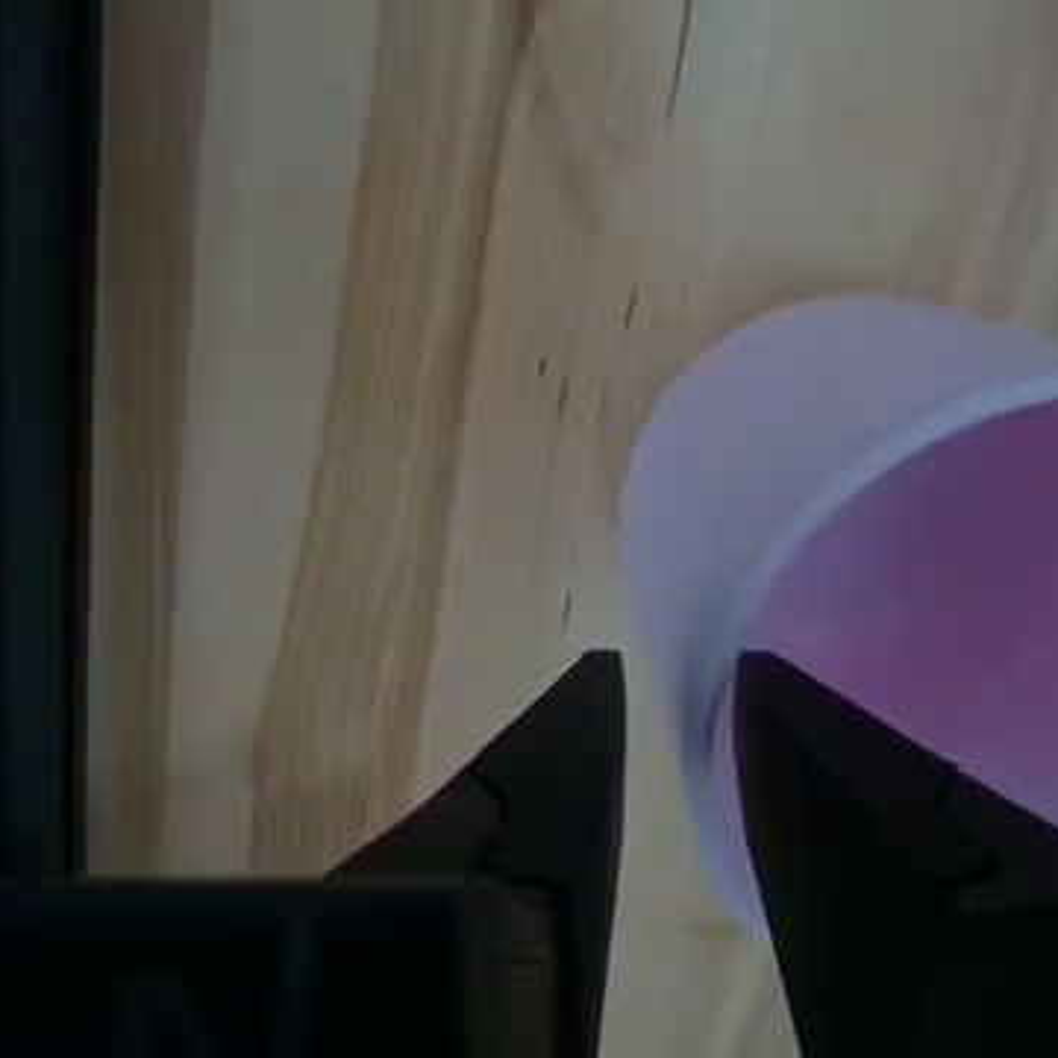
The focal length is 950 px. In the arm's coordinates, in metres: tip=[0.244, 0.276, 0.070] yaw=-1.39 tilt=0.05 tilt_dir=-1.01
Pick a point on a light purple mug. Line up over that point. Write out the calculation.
Light purple mug: pixel (1053, 545)
Spot straight below the gripper: (699, 703)
Offset right in the picture: about 0.062 m
Offset up in the picture: about 0.004 m
Picture right, in the arm's axes = (cos(yaw), sin(yaw)) = (cos(-1.39), sin(-1.39)) = (0.180, -0.984)
Picture up, in the arm's axes = (-sin(yaw), cos(yaw)) = (0.984, 0.180)
Move = offset right * picture right + offset up * picture up = 0.062 * (0.180, -0.984) + 0.004 * (0.984, 0.180) = (0.015, -0.060) m
Target = tip + move = (0.244, 0.276) + (0.015, -0.060) = (0.259, 0.216) m
Length of the move = sqrt(0.015^2 + (-0.060)^2) = 0.062 m
Lined up before the move (within 0.02 m)? 0.062 >= 0.02, so no
